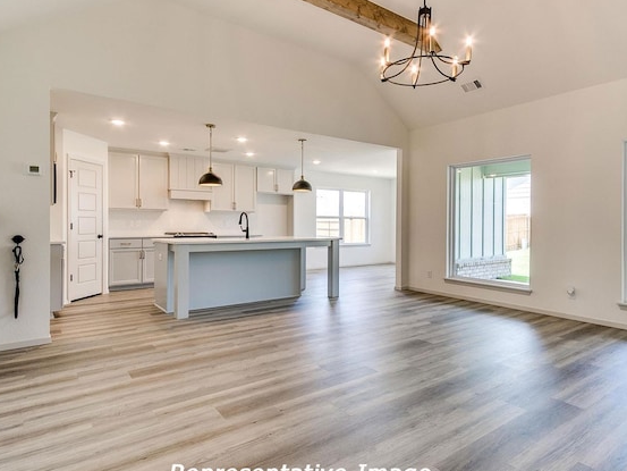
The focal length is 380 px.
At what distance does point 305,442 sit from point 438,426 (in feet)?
2.60

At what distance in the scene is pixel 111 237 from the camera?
21.3ft

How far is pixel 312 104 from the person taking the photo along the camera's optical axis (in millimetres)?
5406

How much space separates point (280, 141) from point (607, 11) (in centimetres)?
418

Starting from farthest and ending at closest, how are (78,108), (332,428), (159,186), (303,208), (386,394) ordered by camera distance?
(303,208) → (159,186) → (78,108) → (386,394) → (332,428)

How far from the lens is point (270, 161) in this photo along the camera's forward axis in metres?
8.10

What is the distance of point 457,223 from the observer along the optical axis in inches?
247

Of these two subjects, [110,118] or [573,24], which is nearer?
[573,24]

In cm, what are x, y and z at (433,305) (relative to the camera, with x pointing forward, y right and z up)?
(552, 172, -100)

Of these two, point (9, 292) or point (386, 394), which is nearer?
point (386, 394)

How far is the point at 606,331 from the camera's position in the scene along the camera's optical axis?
4289mm

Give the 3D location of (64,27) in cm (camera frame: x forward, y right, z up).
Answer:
(365, -242, 201)

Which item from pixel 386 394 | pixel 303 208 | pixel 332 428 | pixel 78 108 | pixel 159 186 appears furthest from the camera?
pixel 303 208

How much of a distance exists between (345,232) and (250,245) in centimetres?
564

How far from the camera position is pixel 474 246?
6.27 metres

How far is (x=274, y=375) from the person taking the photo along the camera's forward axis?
3011 mm

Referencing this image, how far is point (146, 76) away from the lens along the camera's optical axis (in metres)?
4.10

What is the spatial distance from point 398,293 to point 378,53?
375 cm

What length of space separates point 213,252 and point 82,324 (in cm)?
168

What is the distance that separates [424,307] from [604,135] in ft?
9.89

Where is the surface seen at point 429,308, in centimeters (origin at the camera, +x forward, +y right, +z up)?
(537, 161, -101)
